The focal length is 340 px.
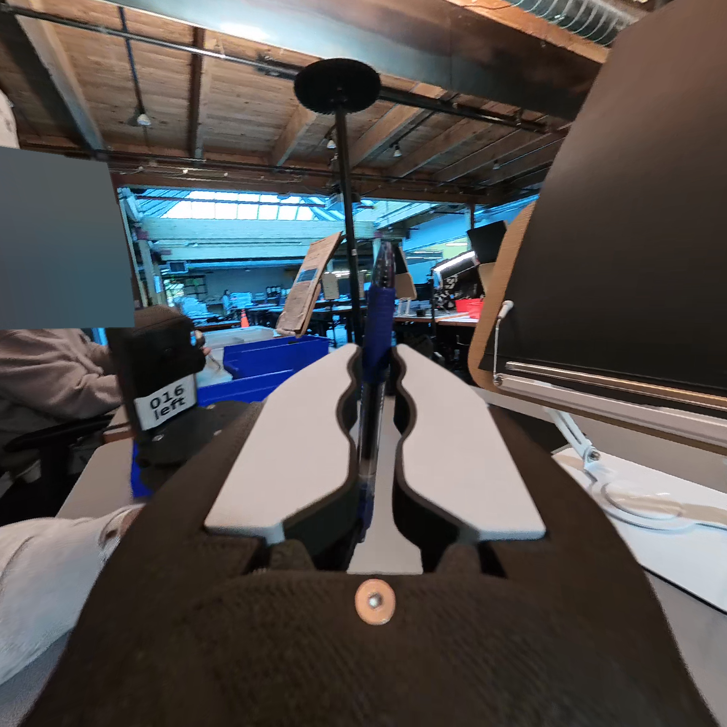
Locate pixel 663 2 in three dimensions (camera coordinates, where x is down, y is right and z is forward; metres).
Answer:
(-3.230, 2.698, 2.969)

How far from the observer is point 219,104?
4.415 metres

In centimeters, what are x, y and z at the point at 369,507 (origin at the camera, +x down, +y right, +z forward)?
(7.0, 0.3, 16.3)

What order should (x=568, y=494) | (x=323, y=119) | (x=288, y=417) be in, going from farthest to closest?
(x=323, y=119)
(x=288, y=417)
(x=568, y=494)

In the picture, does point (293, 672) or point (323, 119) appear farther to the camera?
point (323, 119)

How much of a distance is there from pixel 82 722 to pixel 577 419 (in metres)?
0.659

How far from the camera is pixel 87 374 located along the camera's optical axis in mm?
909

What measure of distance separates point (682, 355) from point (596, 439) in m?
0.306

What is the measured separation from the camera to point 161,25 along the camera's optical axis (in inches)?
122.85

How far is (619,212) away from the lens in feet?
1.002

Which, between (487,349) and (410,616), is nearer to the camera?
(410,616)

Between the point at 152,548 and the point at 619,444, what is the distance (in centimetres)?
57.8

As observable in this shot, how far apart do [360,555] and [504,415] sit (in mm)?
289

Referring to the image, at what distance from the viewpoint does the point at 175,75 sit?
12.620 ft

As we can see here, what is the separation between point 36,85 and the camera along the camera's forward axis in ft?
12.500

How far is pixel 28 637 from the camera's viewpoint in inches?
9.57

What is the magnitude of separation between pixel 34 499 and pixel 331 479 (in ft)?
4.150

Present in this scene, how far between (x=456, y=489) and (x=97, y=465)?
2.299 ft

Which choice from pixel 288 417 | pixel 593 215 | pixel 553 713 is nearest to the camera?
pixel 553 713

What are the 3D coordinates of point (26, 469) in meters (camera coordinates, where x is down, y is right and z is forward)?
(0.286, -0.893, 0.943)

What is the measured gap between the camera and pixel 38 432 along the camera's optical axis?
83.2 cm

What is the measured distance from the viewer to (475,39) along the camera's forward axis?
2.525 meters

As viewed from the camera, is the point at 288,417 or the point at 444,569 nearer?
the point at 444,569
